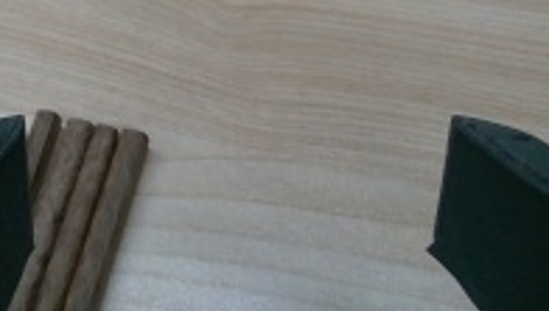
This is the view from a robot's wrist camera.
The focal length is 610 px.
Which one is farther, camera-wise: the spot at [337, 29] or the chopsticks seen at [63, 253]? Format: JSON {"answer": "spot at [337, 29]"}
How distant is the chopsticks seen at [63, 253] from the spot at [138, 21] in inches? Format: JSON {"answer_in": 3.0}
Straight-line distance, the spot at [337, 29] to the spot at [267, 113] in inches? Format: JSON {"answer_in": 1.5}
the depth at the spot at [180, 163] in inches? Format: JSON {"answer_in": 6.1}
